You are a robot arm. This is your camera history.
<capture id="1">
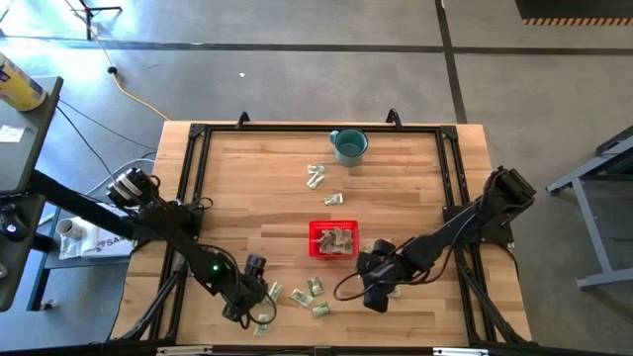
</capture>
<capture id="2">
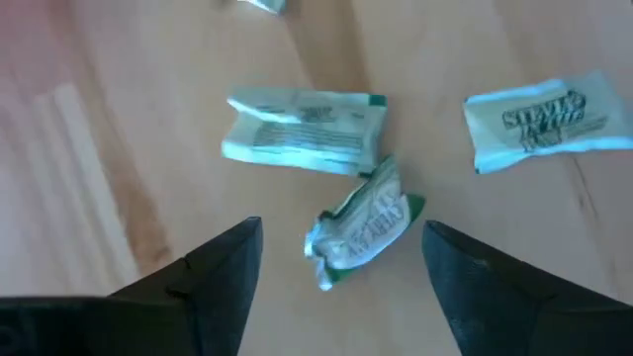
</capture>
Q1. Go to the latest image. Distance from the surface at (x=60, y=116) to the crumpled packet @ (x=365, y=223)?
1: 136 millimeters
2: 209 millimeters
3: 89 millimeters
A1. 1

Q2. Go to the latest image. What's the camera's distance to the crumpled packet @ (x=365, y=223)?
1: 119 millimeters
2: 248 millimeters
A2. 1

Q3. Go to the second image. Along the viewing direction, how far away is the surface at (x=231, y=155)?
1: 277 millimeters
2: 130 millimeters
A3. 2

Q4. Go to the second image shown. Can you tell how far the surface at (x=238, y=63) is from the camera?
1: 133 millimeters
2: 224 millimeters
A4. 1

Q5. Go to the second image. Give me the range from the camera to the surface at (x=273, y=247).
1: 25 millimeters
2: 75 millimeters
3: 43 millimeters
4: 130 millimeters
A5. 4

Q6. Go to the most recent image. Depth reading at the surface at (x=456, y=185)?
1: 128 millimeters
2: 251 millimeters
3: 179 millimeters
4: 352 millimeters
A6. 1

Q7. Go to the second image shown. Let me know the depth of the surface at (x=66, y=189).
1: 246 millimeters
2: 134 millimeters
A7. 2

